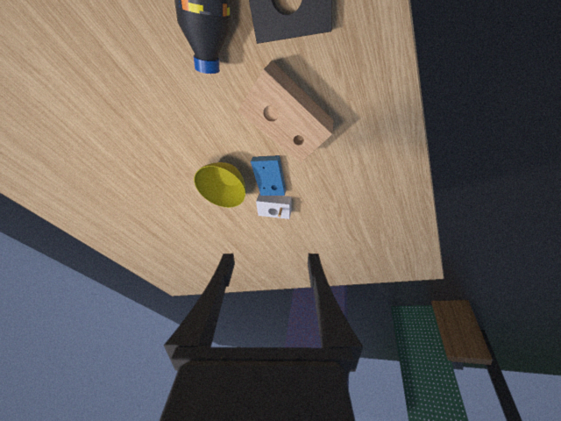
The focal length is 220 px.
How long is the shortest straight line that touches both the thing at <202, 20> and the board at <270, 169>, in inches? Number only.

5.4

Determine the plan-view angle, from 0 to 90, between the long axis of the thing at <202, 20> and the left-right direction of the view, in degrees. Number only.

81

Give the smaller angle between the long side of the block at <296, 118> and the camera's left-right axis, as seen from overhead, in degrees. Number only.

38

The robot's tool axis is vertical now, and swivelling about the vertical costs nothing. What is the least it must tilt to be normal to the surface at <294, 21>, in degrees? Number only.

0

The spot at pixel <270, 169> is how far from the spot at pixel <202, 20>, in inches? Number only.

8.2

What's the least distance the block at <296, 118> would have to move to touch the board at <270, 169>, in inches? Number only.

1.5

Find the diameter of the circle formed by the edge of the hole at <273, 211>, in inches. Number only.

0.8

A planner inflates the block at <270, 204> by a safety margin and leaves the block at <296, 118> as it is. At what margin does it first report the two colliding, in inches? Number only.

4.3

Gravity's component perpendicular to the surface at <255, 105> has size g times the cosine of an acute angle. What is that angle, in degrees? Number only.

0

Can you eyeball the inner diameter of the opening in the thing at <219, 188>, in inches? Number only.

3.7

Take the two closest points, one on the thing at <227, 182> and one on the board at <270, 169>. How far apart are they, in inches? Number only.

0.8

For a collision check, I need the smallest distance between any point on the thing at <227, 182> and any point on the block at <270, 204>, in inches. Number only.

1.1

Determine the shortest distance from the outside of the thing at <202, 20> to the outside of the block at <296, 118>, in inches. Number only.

1.7

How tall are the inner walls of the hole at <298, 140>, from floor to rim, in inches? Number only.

0.6

